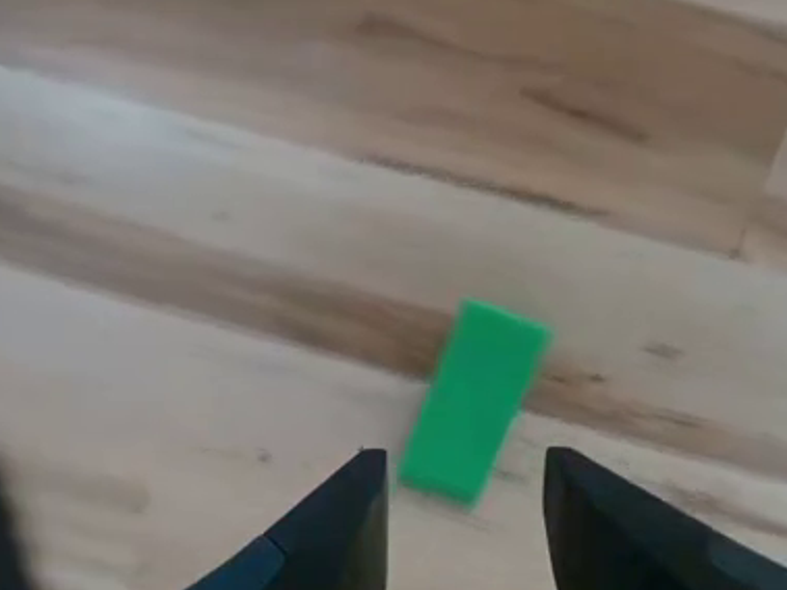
[request] Ignore everything else; how wide is the green eraser?
[reply] ~19 mm
[request] Looking at this photo, what's the depth of the green eraser?
[reply] ~148 mm
[request] How far does the green eraser extend at its longest?
[reply] ~46 mm
